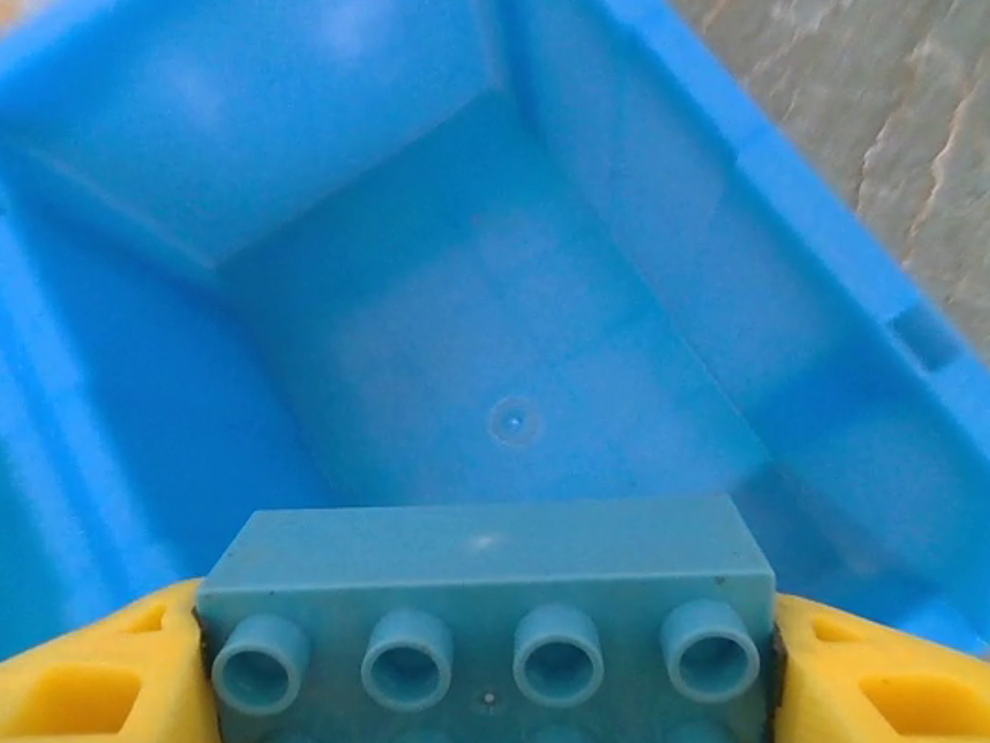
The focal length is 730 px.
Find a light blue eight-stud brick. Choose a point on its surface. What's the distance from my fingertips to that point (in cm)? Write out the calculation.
Where the fingertips would meet: at (508, 632), depth ≈ 9.3 cm
Light blue eight-stud brick: at (487, 663), depth ≈ 7.7 cm
Ahead = object depth − fingertip depth = 7.7 − 9.3 = -1.6 cm
Right of the fingertips ≈ -0.2 cm
Down from the fingertips ≈ -0.3 cm
Total distance = √(ahead² + right² + down²) = √((-1.6)² + (-0.2)² + (-0.3)²) = 1.6 cm
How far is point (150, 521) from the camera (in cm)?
13.8
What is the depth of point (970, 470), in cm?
12.8
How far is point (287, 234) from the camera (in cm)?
26.9
